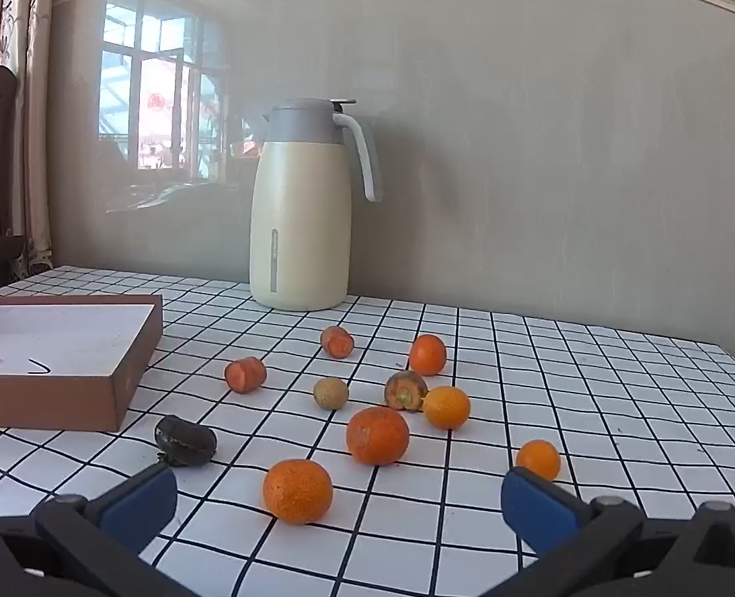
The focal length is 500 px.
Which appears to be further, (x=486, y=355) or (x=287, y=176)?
(x=287, y=176)

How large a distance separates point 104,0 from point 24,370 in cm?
73.3

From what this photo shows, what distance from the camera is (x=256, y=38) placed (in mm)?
712

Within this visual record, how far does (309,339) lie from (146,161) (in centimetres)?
48.9

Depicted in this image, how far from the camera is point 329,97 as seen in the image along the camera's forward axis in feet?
2.351

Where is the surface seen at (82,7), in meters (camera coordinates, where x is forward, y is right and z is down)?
(0.742, -0.537, -0.589)

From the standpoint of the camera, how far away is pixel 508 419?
41.0 cm

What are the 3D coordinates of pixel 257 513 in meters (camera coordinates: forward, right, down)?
(0.272, -0.064, 0.126)

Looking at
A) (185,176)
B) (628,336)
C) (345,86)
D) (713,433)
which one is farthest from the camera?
(185,176)

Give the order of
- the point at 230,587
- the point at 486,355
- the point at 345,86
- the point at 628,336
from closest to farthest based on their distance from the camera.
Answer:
the point at 230,587 < the point at 486,355 < the point at 628,336 < the point at 345,86

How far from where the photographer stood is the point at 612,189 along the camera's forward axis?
26.29 inches

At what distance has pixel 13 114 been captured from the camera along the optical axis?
0.749 meters

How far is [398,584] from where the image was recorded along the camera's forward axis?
225mm

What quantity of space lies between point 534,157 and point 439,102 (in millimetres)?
157

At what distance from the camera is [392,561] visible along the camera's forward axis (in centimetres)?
24.3

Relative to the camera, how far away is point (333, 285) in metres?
0.662

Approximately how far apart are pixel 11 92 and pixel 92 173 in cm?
25.6

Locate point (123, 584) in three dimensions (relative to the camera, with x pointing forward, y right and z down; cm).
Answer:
(5.5, -3.4, 3.9)

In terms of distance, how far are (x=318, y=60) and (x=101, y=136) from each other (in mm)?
424

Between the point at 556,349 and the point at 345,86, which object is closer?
the point at 556,349

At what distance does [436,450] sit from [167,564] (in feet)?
0.686

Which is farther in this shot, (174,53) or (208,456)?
(174,53)

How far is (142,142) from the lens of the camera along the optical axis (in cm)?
78.9
